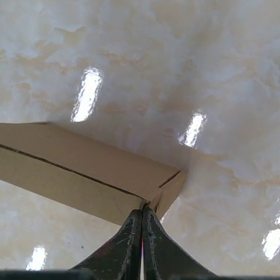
Are my finger tips less than 4cm off from the paper box @ (x=60, y=169)?
=> nope
